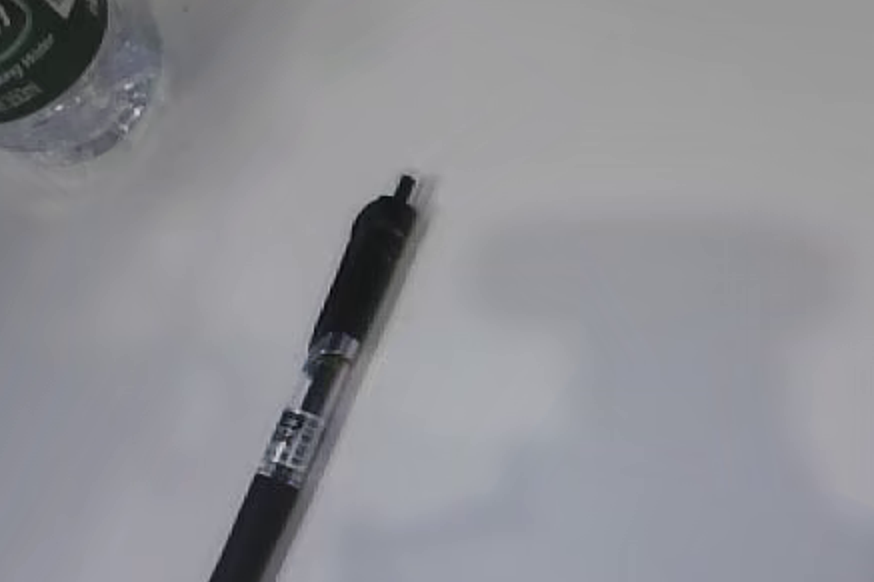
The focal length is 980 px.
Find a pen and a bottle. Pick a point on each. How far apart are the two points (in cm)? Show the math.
Pen: pixel (383, 229), depth ≈ 27.4 cm
Bottle: pixel (49, 61), depth ≈ 28.2 cm
Offset in the image plane ≈ 10.8 cm
Depth offset = 28.2 − 27.4 = 0.8 cm
Straight-line distance = √(offset in the image plane² + depth offset²) = √(10.8² + 0.8²) = 10.8 cm
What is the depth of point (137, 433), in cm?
28.4
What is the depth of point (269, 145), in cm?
30.6
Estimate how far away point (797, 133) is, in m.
0.264
